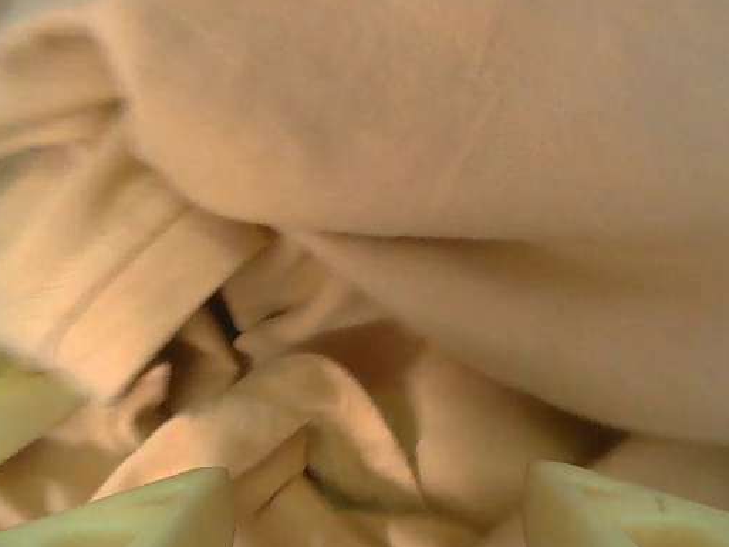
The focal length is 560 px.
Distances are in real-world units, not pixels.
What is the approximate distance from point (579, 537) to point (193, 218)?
0.086 meters

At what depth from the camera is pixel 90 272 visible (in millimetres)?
108

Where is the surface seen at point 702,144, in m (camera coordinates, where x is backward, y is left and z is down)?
(-0.109, -0.068, -0.026)

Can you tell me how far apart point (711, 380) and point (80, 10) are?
0.131 metres

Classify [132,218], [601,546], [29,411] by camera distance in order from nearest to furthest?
[601,546], [132,218], [29,411]

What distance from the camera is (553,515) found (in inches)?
3.09

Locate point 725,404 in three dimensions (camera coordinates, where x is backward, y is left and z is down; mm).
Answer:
(-108, -72, 26)

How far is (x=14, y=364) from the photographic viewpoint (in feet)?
0.430

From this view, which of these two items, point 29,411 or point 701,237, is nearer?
point 701,237

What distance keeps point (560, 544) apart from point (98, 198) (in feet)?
0.323

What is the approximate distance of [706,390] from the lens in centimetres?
10.9

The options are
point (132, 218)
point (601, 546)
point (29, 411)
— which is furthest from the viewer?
point (29, 411)

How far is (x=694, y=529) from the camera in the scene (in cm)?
6.9

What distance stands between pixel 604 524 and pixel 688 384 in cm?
5.5

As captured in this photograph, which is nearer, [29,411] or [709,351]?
[709,351]

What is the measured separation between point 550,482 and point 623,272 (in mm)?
51

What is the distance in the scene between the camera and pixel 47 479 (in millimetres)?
146

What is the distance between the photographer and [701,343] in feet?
0.360

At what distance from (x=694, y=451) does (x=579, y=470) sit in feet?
0.165

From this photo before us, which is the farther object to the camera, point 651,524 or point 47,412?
point 47,412

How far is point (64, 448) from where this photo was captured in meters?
0.149

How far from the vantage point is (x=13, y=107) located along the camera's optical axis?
0.332ft

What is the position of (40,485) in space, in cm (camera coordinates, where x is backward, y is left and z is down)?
(-14.5, 8.5, 5.6)
